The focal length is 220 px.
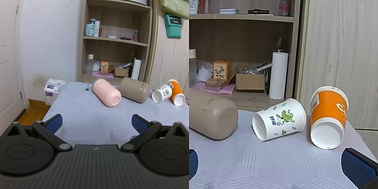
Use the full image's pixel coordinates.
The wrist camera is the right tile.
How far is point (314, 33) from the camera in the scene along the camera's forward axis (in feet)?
2.251

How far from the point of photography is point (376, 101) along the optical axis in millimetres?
764

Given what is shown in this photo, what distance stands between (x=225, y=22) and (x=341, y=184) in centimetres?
90.1

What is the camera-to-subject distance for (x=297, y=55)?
2.549ft

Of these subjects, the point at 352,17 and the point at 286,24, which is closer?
the point at 352,17

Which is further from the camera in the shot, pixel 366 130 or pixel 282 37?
pixel 282 37

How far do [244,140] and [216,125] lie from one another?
0.063m

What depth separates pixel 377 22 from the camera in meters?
0.677

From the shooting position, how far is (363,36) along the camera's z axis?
691mm

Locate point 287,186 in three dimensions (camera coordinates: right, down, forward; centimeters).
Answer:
(0.7, 12.6, 28.8)

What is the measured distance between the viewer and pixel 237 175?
0.297 metres

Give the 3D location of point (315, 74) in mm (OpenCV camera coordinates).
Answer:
(106, -66, 726)

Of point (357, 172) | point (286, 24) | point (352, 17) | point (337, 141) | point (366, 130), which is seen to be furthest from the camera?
point (286, 24)

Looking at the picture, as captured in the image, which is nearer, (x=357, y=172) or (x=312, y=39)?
(x=357, y=172)

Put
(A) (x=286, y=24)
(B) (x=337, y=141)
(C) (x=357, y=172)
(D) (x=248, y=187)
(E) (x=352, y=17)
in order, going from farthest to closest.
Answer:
(A) (x=286, y=24), (E) (x=352, y=17), (B) (x=337, y=141), (D) (x=248, y=187), (C) (x=357, y=172)

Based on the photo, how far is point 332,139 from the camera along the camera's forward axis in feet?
1.288

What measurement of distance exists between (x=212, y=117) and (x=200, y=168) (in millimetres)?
91

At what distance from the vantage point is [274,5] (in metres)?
0.970

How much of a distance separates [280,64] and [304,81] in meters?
0.149

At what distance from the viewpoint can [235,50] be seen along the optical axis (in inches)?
40.60

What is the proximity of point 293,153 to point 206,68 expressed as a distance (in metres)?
0.761

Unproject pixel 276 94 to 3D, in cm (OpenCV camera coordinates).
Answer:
(-2.7, -0.1, 87.4)

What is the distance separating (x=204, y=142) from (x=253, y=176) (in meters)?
0.121
